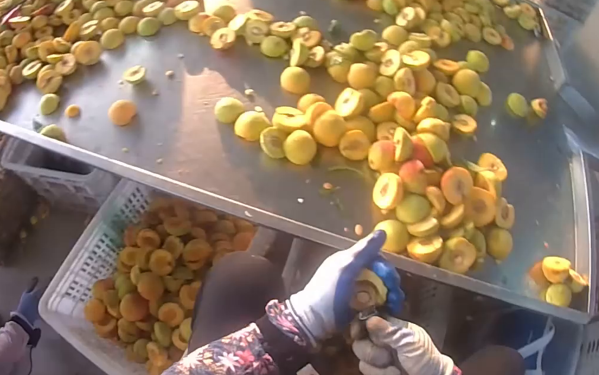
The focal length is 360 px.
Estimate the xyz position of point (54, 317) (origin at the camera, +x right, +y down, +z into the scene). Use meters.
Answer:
(-0.533, 0.289, 0.633)

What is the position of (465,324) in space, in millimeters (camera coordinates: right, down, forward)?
(508, 395, 952)

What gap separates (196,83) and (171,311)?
0.51m

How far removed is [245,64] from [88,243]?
0.54 metres

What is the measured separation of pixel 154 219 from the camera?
873 mm

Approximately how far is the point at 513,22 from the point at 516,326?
3.261 feet

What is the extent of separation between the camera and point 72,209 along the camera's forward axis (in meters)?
0.96

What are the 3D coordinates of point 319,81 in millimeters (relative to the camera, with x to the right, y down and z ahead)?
(50, -240, 808)

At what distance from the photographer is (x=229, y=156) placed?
0.67 metres

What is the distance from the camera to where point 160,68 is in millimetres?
773

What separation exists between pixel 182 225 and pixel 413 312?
1.970ft

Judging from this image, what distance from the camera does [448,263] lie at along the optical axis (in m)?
0.58

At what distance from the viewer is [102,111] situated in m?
0.69

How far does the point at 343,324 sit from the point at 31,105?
86.2 cm

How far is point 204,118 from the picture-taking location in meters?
0.71

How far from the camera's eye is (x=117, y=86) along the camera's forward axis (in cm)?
73.5

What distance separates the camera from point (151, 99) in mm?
734
